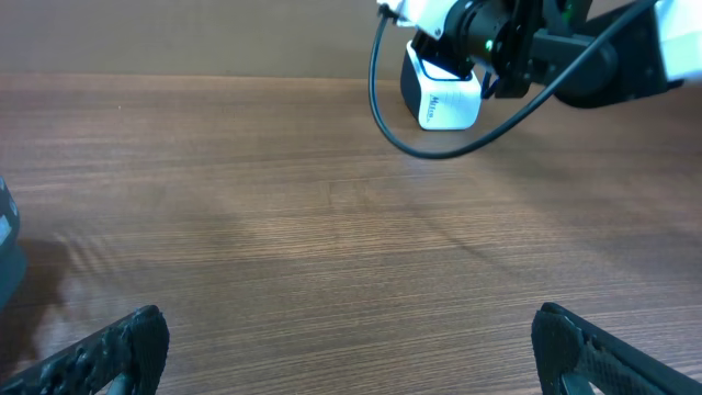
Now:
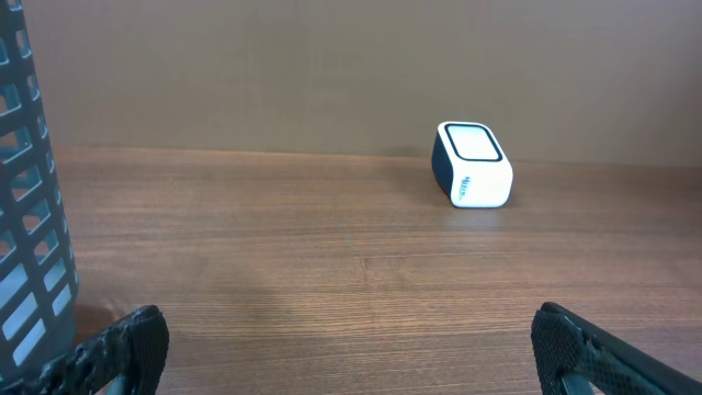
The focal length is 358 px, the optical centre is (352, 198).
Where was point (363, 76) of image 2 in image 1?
out of view
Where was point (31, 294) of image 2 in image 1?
out of view
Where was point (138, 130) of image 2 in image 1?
[75, 52]
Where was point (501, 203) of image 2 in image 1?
[469, 125]
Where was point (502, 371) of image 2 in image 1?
[459, 281]
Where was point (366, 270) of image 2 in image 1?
[331, 194]
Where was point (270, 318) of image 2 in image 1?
[233, 243]
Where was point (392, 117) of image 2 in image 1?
[358, 35]
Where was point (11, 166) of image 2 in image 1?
out of view
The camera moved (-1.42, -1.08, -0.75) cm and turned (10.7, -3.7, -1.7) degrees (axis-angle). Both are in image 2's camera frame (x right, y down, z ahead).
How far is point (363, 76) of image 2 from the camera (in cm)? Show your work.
Match in image 1: out of view, so can't triangulate
Depth ≈ 56.5 cm
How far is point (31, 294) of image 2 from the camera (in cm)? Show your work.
Match in image 1: out of view, so can't triangulate
Depth ≈ 20.7 cm
